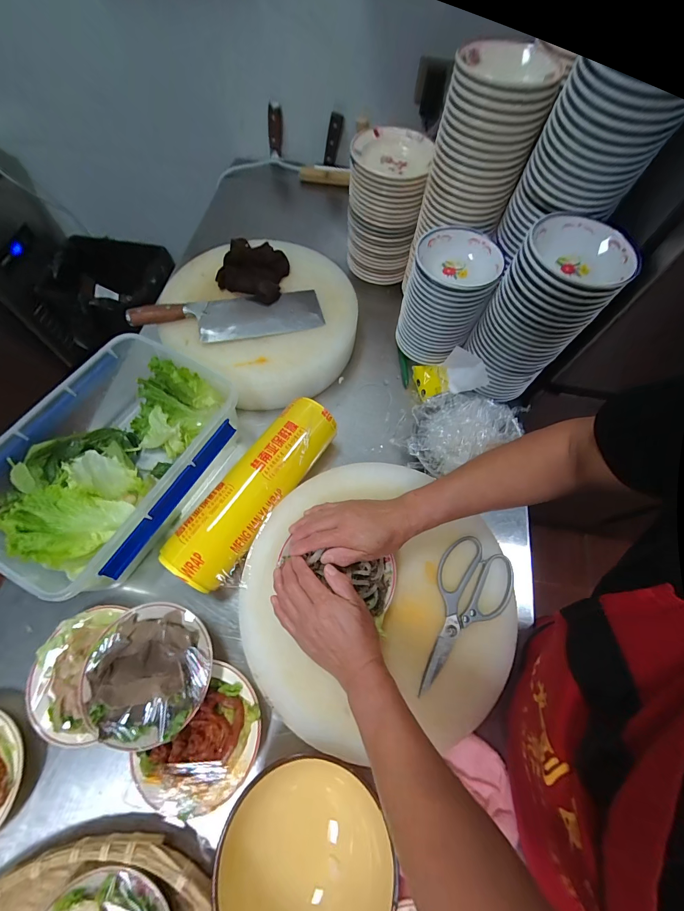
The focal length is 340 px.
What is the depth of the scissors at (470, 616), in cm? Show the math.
Opposite edges: (451, 544), (428, 690)
Physical span across the view ≈ 19.4 cm
Span in pixels = √((451 − 428)² + (690 − 544)²) = 148 px
Distance from the camera = focal length × physical span ÷ span in pixels = 340 × 19.4 ÷ 148 = 44.6 cm
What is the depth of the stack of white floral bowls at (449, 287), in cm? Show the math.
Opposite edges: (467, 228), (425, 365)
Physical span across the view ≈ 25.4 cm
Span in pixels = √((467 − 425)² + (365 − 228)²) = 143 px
Distance from the camera = focal length × physical span ÷ span in pixels = 340 × 25.4 ÷ 143 = 60.4 cm
